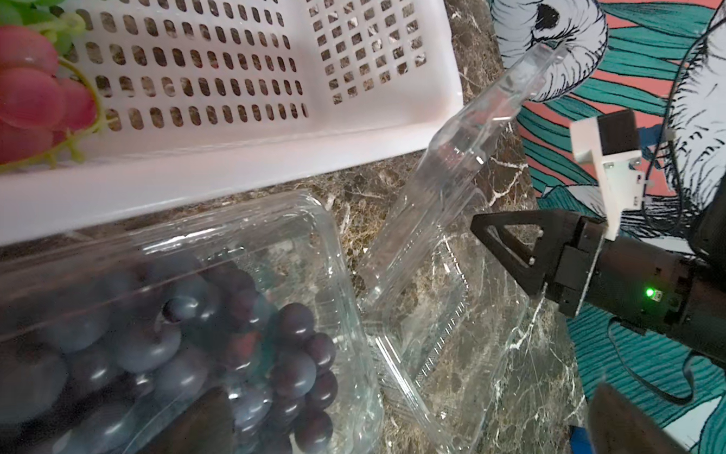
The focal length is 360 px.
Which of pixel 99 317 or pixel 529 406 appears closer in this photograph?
pixel 99 317

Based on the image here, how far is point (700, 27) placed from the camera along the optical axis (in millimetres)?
407

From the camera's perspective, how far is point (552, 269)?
240 millimetres

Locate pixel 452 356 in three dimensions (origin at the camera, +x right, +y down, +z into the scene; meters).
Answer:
(0.087, 0.115, 0.351)

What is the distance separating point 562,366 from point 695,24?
470 mm

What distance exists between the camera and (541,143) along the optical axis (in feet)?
1.922

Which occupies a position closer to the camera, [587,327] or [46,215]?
[46,215]

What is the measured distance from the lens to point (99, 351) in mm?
125

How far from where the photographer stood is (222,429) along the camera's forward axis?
10.1 centimetres

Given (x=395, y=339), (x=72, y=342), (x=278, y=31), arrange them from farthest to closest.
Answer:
(x=395, y=339), (x=278, y=31), (x=72, y=342)

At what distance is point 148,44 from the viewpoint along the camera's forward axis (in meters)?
0.207

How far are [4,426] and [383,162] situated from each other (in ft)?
0.859

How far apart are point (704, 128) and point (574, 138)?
0.359 m

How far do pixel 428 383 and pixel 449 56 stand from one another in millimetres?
252

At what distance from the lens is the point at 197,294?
0.481 ft

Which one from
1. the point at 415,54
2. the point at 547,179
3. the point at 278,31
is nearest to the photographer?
the point at 415,54

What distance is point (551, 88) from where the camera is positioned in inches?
21.88

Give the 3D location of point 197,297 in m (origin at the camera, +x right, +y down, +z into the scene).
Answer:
(-0.060, 0.024, 0.146)

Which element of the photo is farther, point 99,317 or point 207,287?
point 207,287

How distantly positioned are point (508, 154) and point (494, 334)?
235 mm

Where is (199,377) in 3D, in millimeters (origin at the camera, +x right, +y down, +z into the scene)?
(-57, 49, 143)

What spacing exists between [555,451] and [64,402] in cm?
52.1

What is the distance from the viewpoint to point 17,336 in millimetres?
115
